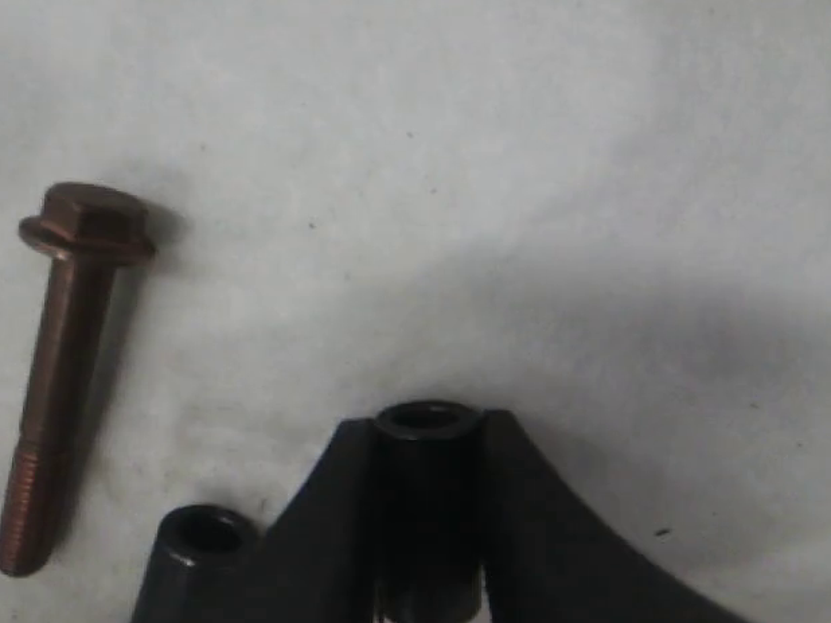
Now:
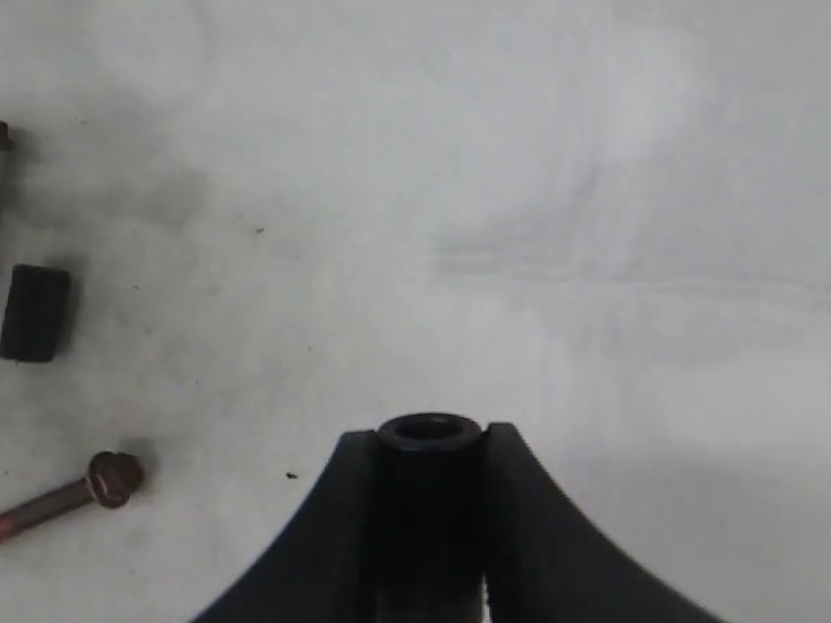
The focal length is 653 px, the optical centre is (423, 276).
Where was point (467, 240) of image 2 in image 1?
out of view
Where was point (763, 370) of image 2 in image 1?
out of view
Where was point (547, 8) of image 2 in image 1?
out of view
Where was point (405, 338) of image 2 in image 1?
out of view
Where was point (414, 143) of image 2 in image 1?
out of view
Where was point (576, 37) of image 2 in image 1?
out of view
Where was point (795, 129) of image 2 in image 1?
out of view
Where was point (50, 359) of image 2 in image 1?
out of view
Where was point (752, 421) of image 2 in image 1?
out of view
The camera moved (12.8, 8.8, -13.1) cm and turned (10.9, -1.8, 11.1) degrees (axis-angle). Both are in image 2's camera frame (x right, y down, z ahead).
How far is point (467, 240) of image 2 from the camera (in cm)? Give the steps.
Same point in image 1: out of view, so can't triangulate
Depth by eye ≈ 23.2 cm
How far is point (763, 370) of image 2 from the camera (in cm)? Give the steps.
Same point in image 1: out of view, so can't triangulate
Depth by eye ≈ 22.2 cm
